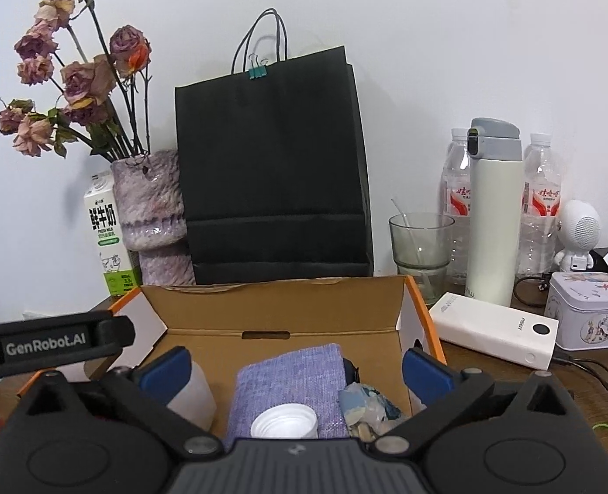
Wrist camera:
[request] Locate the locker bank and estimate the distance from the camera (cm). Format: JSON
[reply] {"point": null, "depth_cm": null}
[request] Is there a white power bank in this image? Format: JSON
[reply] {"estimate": true}
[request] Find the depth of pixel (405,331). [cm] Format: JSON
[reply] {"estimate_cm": 30.8}
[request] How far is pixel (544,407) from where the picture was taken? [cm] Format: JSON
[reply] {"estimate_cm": 6.5}
